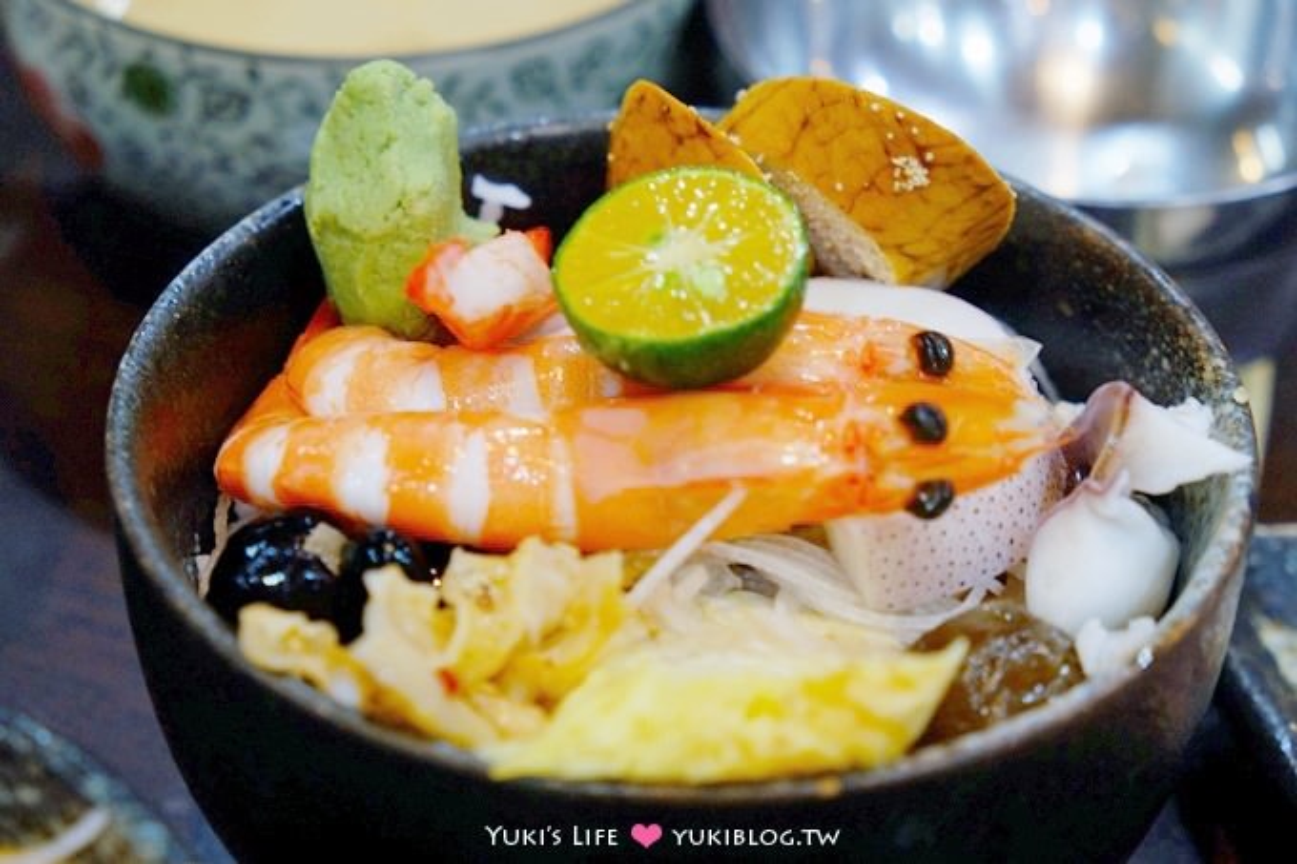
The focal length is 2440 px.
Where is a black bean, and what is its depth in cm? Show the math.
Pixel: (281, 573)
Opposite edges: (222, 554), (355, 597)
Span in the image = sqrt((355 - 222)^2 + (597 - 554)^2) = 140 px
Actual span ≈ 1.7 cm
Distance from the camera = focal length * actual span / span in the image = 2440 * 1.7 / 140 = 29.6 cm
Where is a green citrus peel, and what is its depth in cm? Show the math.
Pixel: (683, 275)
Opposite edges: (559, 302), (809, 246)
Span in the image = sqrt((809 - 559)^2 + (302 - 246)^2) = 256 px
Actual span ≈ 3.1 cm
Distance from the camera = focal length * actual span / span in the image = 2440 * 3.1 / 256 = 29.5 cm
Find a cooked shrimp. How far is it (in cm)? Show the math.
Pixel: (639, 462)
Opposite edges: (216, 473), (1051, 445)
Span in the image = sqrt((1051 - 216)^2 + (473 - 445)^2) = 835 px
Actual span ≈ 10.1 cm
Distance from the camera = focal length * actual span / span in the image = 2440 * 10.1 / 835 = 29.5 cm
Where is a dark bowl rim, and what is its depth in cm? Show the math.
Pixel: (763, 790)
Opposite edges: (115, 504), (1221, 590)
Span in the image = sqrt((1221 - 115)^2 + (590 - 504)^2) = 1109 px
Actual span ≈ 12.4 cm
Distance from the camera = focal length * actual span / span in the image = 2440 * 12.4 / 1109 = 27.3 cm
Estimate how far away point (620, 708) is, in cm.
25.9
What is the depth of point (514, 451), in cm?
29.6
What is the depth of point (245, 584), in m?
0.287
